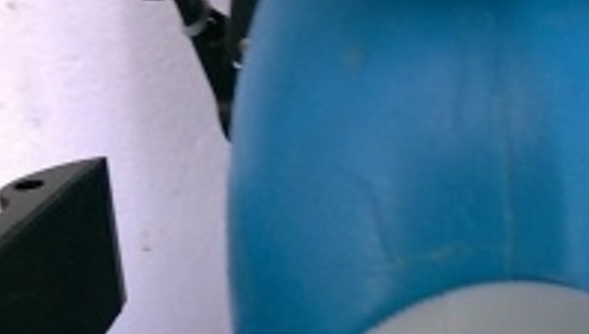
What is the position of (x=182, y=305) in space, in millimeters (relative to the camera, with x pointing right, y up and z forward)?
(-53, -67, 315)

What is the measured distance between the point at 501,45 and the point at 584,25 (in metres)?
0.010

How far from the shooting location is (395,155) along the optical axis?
69 mm

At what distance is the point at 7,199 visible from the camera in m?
0.090

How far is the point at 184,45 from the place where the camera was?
28.2cm

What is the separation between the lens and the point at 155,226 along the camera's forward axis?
305mm

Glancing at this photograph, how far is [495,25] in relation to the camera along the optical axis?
0.068m

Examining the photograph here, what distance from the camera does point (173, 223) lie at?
30.4cm

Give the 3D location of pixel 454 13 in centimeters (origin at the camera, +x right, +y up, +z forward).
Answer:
(1.8, 1.7, 6.9)

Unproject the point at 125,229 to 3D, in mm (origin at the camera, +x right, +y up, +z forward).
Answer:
(-77, -29, 307)

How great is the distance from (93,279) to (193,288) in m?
0.220

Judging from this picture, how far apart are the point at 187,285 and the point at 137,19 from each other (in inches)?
4.87

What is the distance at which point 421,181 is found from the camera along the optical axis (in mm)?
69

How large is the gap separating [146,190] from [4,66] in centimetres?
8.0

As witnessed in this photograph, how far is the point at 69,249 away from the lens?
90mm

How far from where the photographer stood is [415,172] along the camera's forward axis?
2.71 inches

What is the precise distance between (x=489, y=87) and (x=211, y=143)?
9.12 inches
